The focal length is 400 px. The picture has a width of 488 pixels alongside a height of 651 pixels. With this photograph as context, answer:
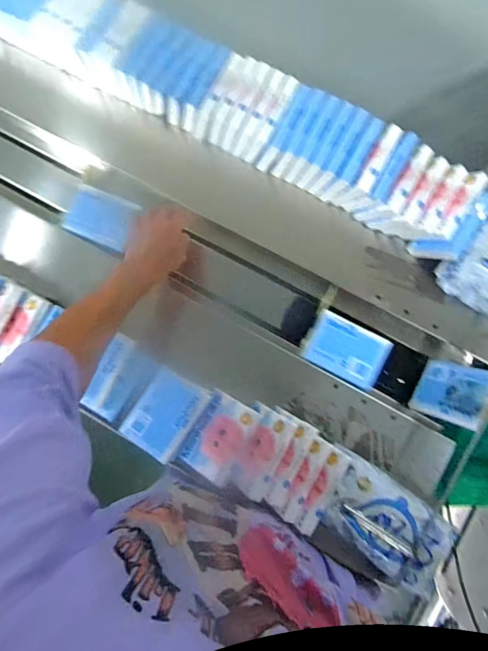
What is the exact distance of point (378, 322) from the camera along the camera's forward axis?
0.695 meters

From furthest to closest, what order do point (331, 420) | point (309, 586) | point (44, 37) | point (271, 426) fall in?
point (44, 37)
point (331, 420)
point (271, 426)
point (309, 586)

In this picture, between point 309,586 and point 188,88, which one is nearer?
point 309,586

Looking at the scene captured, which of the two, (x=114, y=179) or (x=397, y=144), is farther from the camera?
(x=114, y=179)

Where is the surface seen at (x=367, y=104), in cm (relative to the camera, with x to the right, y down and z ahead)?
(44.5, -79.5, 145.1)

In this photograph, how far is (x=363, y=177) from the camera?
61.3 centimetres

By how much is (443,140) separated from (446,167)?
0.782 metres

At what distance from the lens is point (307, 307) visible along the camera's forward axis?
688mm

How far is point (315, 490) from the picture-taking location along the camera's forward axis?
534 mm

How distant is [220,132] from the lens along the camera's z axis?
0.670 m

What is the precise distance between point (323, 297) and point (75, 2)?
64.3cm

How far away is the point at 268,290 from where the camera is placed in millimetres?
711

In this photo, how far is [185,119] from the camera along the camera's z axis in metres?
0.689

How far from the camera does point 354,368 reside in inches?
25.04

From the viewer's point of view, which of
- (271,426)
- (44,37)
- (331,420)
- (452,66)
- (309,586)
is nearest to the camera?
(309,586)

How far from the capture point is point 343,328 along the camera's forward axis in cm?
64.3

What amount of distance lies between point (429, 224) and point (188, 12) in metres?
1.897

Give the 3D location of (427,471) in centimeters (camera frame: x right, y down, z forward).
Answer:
(27.4, 21.9, 60.4)

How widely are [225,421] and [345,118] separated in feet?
1.638

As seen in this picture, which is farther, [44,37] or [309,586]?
[44,37]

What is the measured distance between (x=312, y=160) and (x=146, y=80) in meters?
0.299

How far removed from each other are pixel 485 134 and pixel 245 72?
84.4cm

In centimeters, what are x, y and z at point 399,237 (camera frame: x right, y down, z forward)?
(26.1, -14.9, 67.9)
